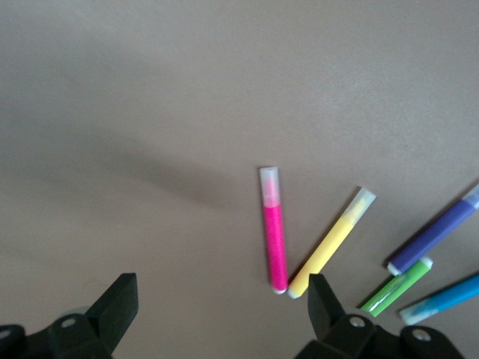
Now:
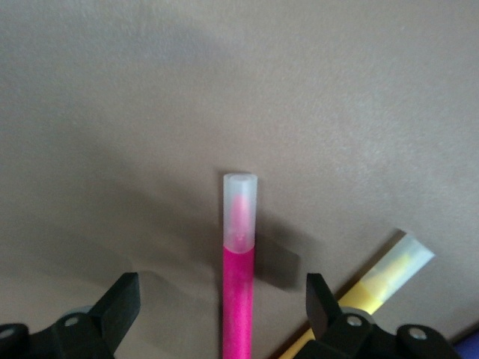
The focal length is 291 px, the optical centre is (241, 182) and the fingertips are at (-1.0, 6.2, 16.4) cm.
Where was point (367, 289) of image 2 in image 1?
[344, 221]
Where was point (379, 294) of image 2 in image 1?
[350, 222]
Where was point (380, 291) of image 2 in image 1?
[351, 220]
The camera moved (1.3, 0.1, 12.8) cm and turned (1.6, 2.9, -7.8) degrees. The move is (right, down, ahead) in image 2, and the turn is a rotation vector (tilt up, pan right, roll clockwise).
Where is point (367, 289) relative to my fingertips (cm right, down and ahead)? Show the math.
In image 1: (344, 221)
Lens distortion: small
With the camera's turn undone = (344, 221) rotated by (-1.6, -2.9, 7.8) degrees = (322, 241)
Parallax in y = 241 - 289 = -48 px
Pixels from centre = 241 - 182 = 59 px
Depth = (focal length · move down - pixels from centre · move ahead) / parallax = (291 · 0.1 - 59 · 12.8) / (-48) = (29.1 - 755.2) / (-48) = -726.1 / (-48) = 15.1 cm
Right of the camera = (x - centre x) · depth / focal length = (367 - 241) · 15.1 / 291 = 6.5 cm
Down from the camera = (y - centre y) · depth / focal length = (289 - 182) · 15.1 / 291 = 5.6 cm
Offset = (right, down, depth) - fingertips = (6.5, 5.6, 15.1) - (-1.0, 6.2, 16.4) = (7.5, -0.6, -1.3) cm
Between the fingers? no
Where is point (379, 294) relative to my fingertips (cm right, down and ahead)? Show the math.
In image 1: (350, 222)
Lens distortion: small
With the camera's turn undone = (350, 222) rotated by (-1.6, -2.9, 7.8) degrees = (327, 243)
Parallax in x = 327 - 379 = -52 px
Pixels from centre = 327 - 241 = 86 px
Depth = (focal length · move right - pixels from centre · move ahead) / parallax = (291 · 1.3 - 86 · 12.8) / (-52) = (378.3 - 1100.8) / (-52) = -722.5 / (-52) = 13.9 cm
Right of the camera = (x - centre x) · depth / focal length = (379 - 241) · 13.9 / 291 = 6.6 cm
Down from the camera = (y - centre y) · depth / focal length = (294 - 182) · 13.9 / 291 = 5.3 cm
Offset = (right, down, depth) - fingertips = (6.6, 5.3, 13.9) - (-1.0, 6.2, 16.4) = (7.6, -0.9, -2.5) cm
Between the fingers? no
